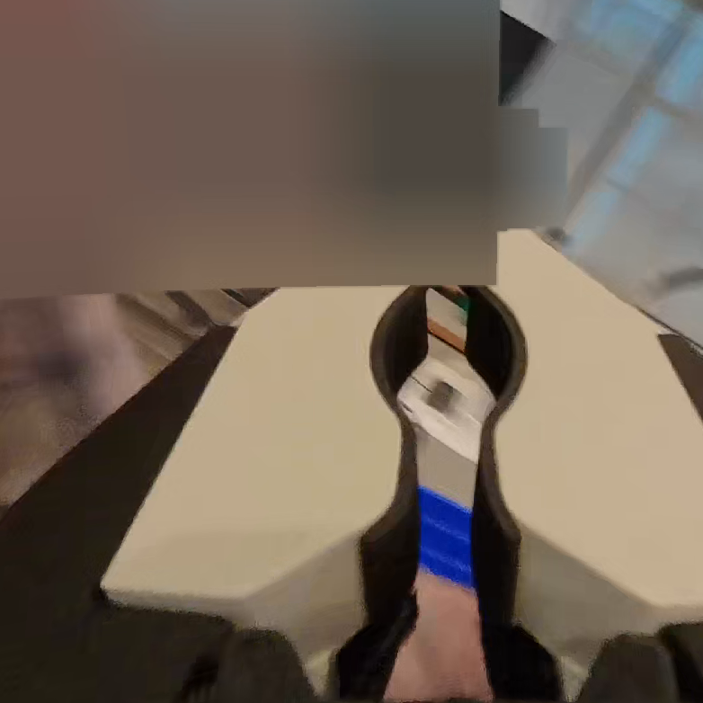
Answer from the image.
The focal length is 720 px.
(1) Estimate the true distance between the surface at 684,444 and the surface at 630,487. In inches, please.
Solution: 0.4 in.
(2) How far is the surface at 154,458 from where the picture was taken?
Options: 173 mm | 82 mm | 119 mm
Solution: 82 mm
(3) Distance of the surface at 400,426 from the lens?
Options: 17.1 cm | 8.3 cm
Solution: 8.3 cm
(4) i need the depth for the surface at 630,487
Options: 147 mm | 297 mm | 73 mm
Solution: 73 mm
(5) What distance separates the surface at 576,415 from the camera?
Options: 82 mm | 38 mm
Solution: 82 mm
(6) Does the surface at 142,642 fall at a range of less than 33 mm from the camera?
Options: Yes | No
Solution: No
